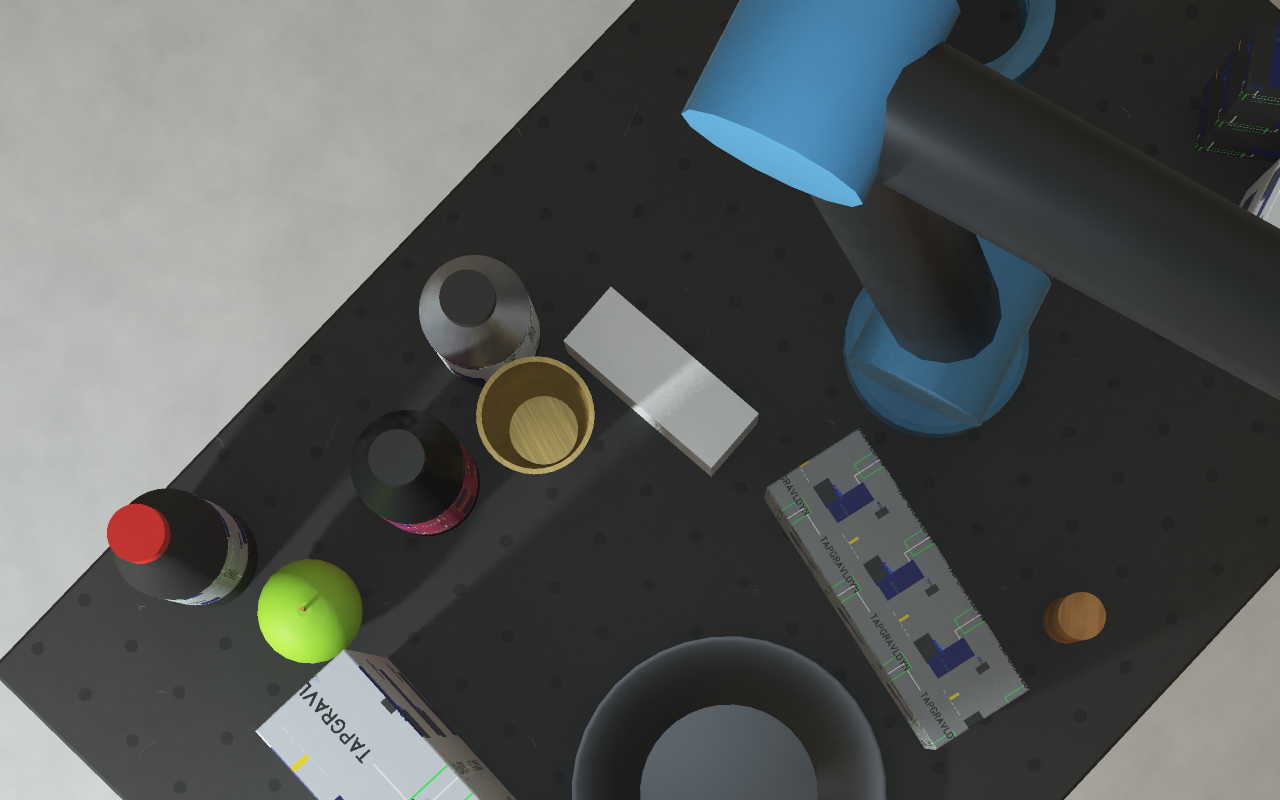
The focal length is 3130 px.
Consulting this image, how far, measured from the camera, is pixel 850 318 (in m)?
1.816

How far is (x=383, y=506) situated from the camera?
1704 mm

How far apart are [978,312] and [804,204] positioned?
0.261 m

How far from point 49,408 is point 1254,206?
1.179 m

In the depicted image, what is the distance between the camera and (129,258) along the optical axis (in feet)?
8.496

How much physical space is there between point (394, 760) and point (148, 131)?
1.109m

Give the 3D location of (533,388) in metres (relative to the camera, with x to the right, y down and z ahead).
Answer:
(-0.062, -0.007, 1.821)

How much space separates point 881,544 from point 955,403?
104 mm

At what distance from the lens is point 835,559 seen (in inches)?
68.54

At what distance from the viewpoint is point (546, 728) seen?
5.998 feet

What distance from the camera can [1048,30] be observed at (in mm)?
1815

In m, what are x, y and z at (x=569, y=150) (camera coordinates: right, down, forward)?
(-0.042, -0.148, 1.863)

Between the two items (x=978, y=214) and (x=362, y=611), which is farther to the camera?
(x=362, y=611)

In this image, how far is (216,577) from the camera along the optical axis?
5.656 feet

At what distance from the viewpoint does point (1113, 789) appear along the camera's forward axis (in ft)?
8.292

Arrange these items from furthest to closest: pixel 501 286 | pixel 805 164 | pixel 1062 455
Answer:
pixel 1062 455 → pixel 501 286 → pixel 805 164

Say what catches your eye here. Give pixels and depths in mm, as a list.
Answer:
- box (894, 591): 1738 mm

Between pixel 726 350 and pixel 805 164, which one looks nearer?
pixel 805 164
